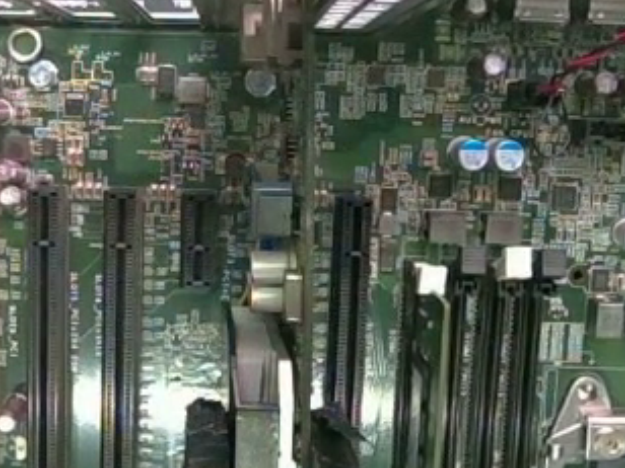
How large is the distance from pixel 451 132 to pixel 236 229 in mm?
63

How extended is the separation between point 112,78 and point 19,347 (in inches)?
3.09

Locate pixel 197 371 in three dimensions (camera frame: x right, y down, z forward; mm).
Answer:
(-32, 38, 221)

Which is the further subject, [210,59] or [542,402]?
[542,402]

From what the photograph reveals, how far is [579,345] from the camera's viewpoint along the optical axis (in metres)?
0.23

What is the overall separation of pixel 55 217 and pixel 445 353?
0.11m

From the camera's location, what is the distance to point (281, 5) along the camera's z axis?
15.6 centimetres

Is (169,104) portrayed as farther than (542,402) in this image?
No

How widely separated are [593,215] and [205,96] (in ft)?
0.36

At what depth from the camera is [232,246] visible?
217mm

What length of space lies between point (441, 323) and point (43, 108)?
0.12m

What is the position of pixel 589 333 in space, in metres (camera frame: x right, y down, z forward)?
(0.075, 0.027, 0.229)

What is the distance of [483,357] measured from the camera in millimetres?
227

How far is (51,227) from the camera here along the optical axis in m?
0.21

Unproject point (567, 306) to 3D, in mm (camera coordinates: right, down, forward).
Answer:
(69, 20, 227)

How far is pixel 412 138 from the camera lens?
0.22 m

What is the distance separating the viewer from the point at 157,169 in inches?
8.35

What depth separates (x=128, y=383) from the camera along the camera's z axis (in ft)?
0.72

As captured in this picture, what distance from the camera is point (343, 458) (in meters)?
0.14

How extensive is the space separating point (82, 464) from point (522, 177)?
14.5 cm
